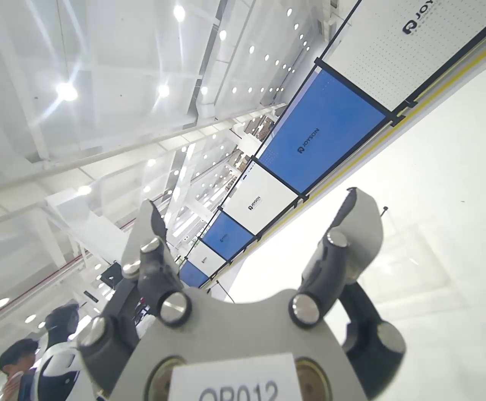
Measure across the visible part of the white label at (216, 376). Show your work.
True size ≈ 3.3 cm
Opposite edges: (171, 376), (297, 376)
Size in the image = 297 − 171 = 126 px
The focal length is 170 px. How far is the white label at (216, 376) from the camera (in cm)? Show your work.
Depth = focal length × true size ÷ size in the image = 170 × 3.3 ÷ 126 = 4.5 cm
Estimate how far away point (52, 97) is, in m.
2.992
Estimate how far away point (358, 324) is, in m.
0.070
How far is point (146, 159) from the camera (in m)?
4.737
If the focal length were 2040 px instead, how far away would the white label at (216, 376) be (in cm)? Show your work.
Depth = focal length × true size ÷ size in the image = 2040 × 3.3 ÷ 126 = 53.4 cm
